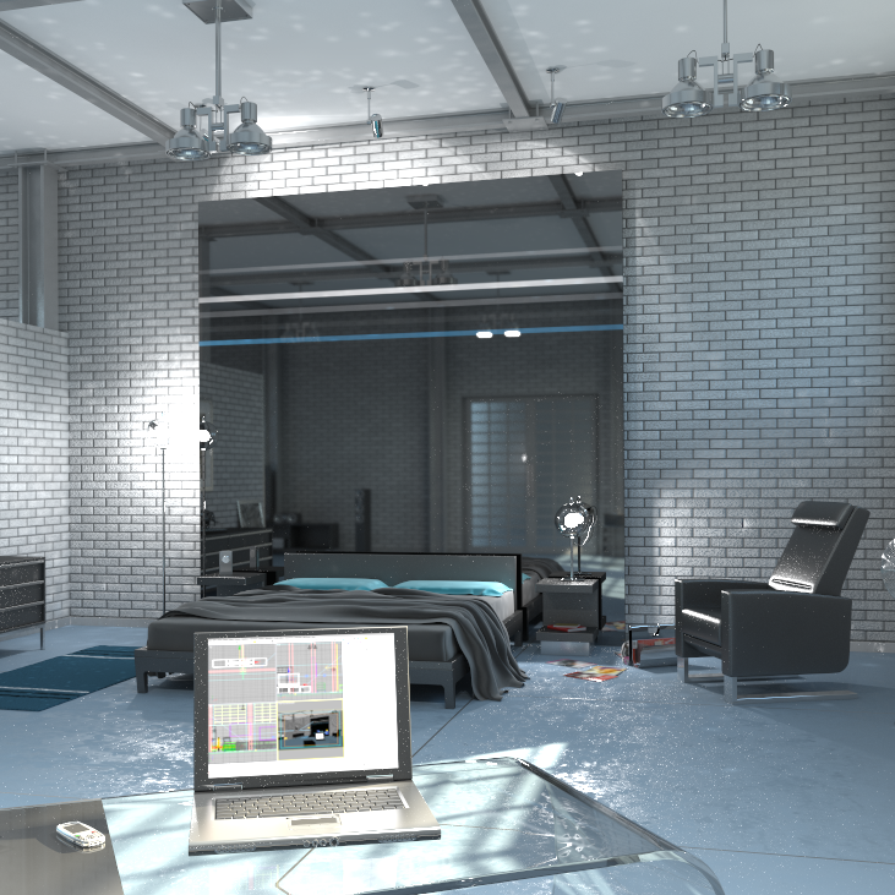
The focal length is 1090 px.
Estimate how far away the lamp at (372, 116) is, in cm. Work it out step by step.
Edge pixels: (371, 84), (375, 138)
Real size ≈ 38.4 cm
Size in pixels = sqrt((375 - 371)^2 + (138 - 84)^2) = 54 px
Depth = focal length * real size / size in pixels = 1090 * 38.4 / 54 = 775.1 cm
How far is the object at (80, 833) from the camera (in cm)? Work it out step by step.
Edge pixels: (57, 825), (103, 846)
Real size ≈ 8.0 cm
Size in pixels = sqrt((103 - 57)^2 + (846 - 825)^2) = 51 px
Depth = focal length * real size / size in pixels = 1090 * 8.0 / 51 = 171.0 cm
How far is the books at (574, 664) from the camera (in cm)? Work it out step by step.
Edge pixels: (550, 660), (594, 665)
Real size ≈ 29.6 cm
Size in pixels = sqrt((594 - 550)^2 + (665 - 660)^2) = 44 px
Depth = focal length * real size / size in pixels = 1090 * 29.6 / 44 = 733.3 cm
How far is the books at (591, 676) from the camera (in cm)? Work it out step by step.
Edge pixels: (564, 674), (622, 671)
Real size ≈ 36.2 cm
Size in pixels = sqrt((622 - 564)^2 + (674 - 671)^2) = 58 px
Depth = focal length * real size / size in pixels = 1090 * 36.2 / 58 = 680.3 cm
